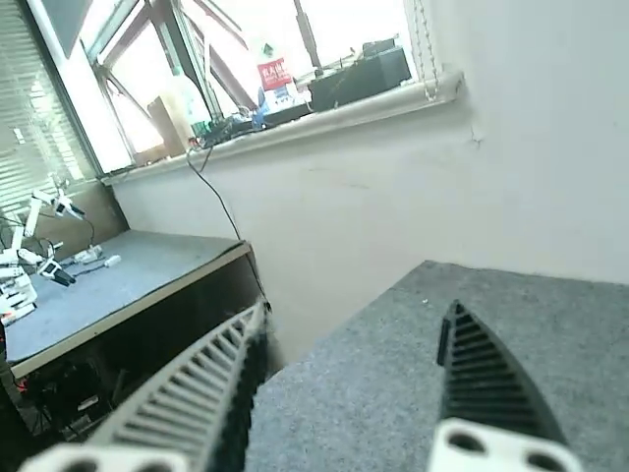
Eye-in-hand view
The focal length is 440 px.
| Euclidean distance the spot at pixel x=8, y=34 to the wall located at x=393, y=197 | 85.4 in |
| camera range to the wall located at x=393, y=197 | 30.8 in |
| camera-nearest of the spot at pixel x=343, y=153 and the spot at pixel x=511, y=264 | the spot at pixel x=511, y=264 |
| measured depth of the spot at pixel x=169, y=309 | 68.5 in |
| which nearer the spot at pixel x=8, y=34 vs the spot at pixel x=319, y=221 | the spot at pixel x=319, y=221 |
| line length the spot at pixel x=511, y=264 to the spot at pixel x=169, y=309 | 55.5 in |
